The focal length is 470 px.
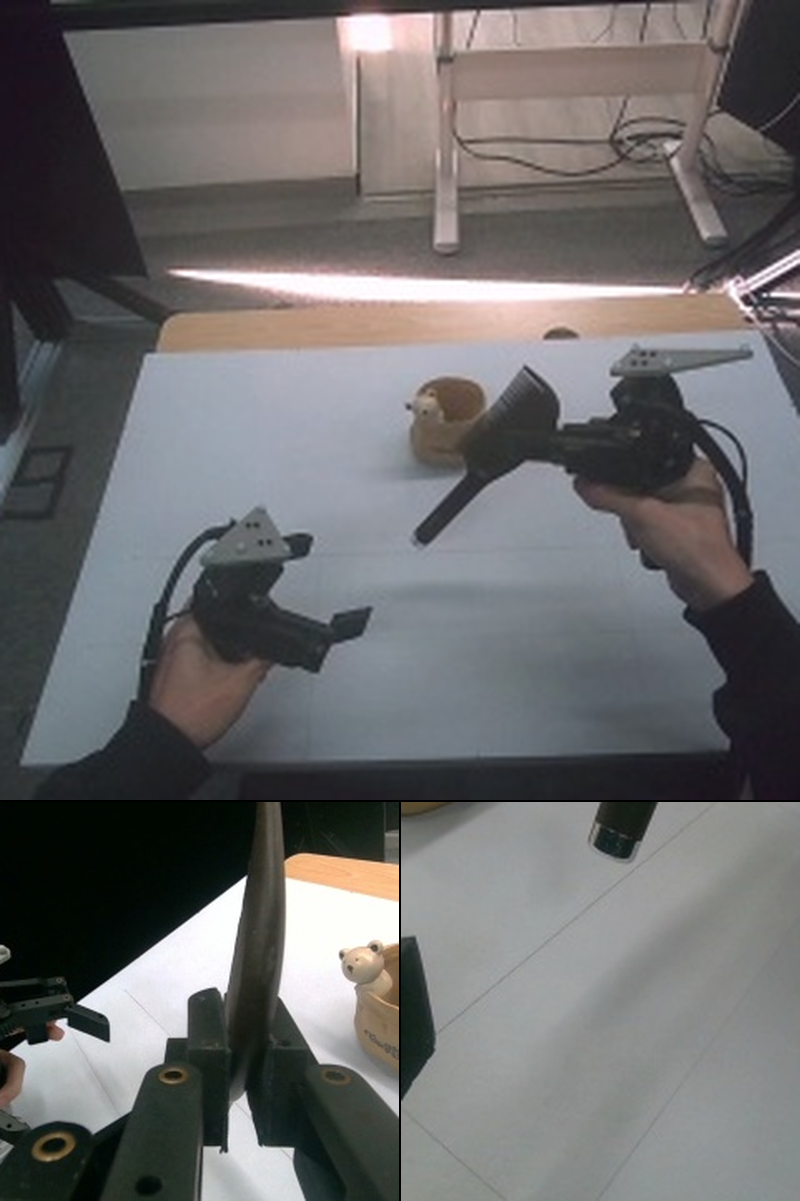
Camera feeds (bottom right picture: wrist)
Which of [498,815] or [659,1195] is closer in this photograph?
[659,1195]

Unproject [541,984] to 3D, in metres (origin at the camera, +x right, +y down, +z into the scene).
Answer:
(-0.026, -0.008, 0.219)

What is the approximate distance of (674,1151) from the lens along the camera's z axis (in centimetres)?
18.3

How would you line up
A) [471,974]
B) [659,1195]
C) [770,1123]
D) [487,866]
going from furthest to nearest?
[487,866] → [471,974] → [770,1123] → [659,1195]

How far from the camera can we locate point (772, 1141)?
18.9cm

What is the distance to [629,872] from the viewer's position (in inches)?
10.44

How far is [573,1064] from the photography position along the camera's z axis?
7.81 inches

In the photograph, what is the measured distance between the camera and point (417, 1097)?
18.4 centimetres

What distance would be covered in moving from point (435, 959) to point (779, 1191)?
0.578 feet

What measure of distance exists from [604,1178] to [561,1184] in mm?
16

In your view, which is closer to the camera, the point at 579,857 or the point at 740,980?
the point at 740,980

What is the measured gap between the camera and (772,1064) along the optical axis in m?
0.209

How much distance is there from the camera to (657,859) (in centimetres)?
27.4

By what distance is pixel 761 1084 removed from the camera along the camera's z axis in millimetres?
203

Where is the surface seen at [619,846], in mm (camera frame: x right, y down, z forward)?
(7, -54, 164)

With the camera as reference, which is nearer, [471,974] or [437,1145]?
[437,1145]

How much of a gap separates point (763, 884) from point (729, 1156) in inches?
6.57

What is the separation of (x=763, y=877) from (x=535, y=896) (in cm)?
13.8

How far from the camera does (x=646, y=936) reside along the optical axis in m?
0.241

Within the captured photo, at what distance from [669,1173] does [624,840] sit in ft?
0.406

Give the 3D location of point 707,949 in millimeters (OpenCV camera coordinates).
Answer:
(56, -27, 241)

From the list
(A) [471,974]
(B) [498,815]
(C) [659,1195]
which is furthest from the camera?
(B) [498,815]

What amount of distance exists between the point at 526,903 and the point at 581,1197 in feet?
0.475
